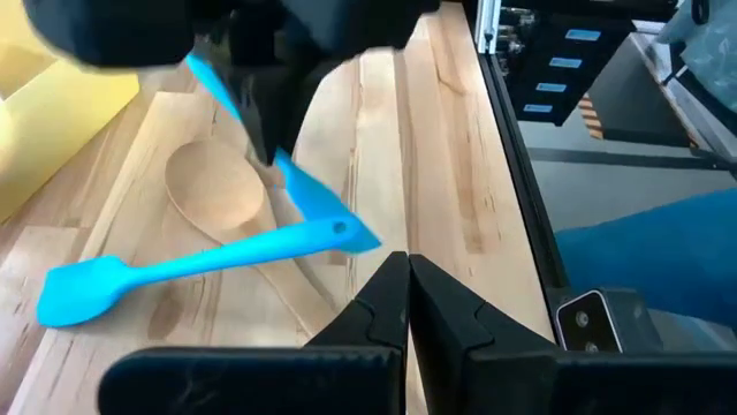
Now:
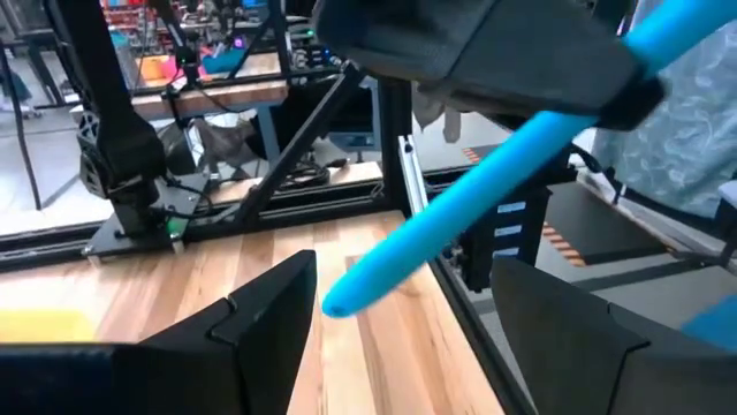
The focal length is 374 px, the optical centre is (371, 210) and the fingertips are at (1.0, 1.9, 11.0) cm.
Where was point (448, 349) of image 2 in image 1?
[481, 145]
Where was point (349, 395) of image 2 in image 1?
[379, 161]
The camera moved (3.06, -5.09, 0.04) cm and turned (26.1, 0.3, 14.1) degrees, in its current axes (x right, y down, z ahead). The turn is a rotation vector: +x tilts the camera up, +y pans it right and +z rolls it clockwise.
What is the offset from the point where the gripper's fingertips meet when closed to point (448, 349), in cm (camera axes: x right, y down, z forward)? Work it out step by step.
Match in image 1: (481, 145)
Lens distortion: small
Corrected for the turn = (481, 145) rotated by (-26.1, -0.3, -14.1) degrees = (482, 292)
Shift in y = 292 − 349 = -57 px
Pixels from centre = 292 − 210 = 82 px
Depth = (focal length × move down − pixels from centre × move ahead) / shift = (374 × (-5.09) − 82 × 0.04) / (-57) = (-1903.66 − 3.28) / (-57) = -1906.94 / (-57) = 33.5 cm
Right of the camera = (x − centre x) × depth / focal length = (448 − 371) × 33.5 / 374 = 6.9 cm
Down from the camera = (y − centre y) × depth / focal length = (349 − 210) × 33.5 / 374 = 12.5 cm
From the fingertips = (right, down, depth) − fingertips = (6.9, 12.5, 33.5) − (1.0, 1.9, 11.0) = (5.9, 10.6, 22.5) cm
Would the fingertips close on that exact spot? no
